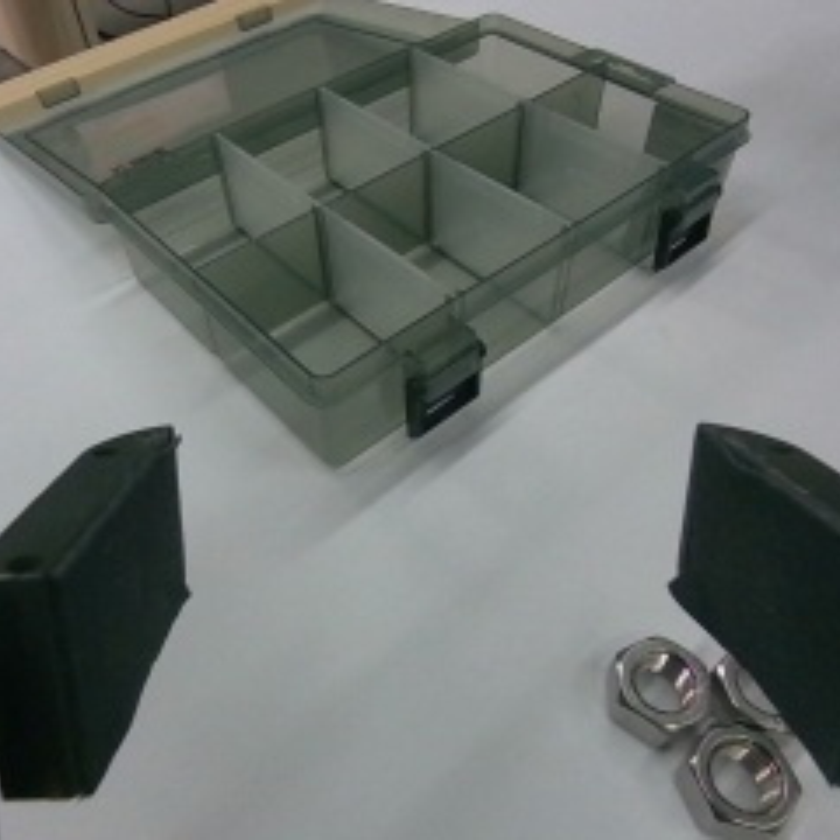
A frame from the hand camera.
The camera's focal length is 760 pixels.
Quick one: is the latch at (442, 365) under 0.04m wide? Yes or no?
Yes
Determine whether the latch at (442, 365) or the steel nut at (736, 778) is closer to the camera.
steel nut
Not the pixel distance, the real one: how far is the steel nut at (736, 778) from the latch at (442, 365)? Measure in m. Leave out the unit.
0.121
